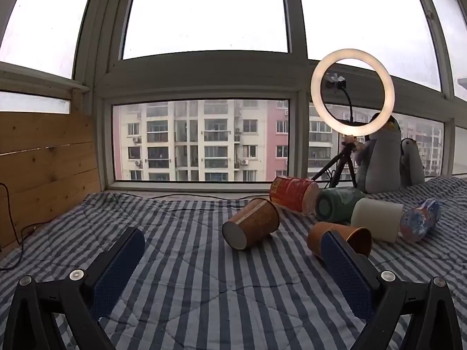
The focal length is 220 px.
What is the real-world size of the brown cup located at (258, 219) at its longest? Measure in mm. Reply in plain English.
Maybe 103mm.

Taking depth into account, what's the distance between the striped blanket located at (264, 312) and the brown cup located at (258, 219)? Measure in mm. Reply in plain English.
It comes to 165mm.

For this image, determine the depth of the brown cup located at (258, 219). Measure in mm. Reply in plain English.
The depth is 344mm.

